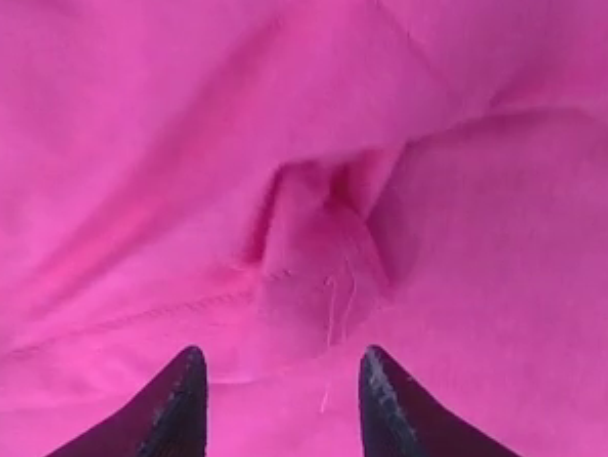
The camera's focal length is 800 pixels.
- Would you say the spot at column 11, row 312 sits under 30 cm away from the camera?
- yep
- Measured from the camera, is the spot at column 553, row 56 farther than the spot at column 588, row 398?
- nope
- The spot at column 518, row 1 is how far from the camera? Tell me briefly.
- 15.8 cm.
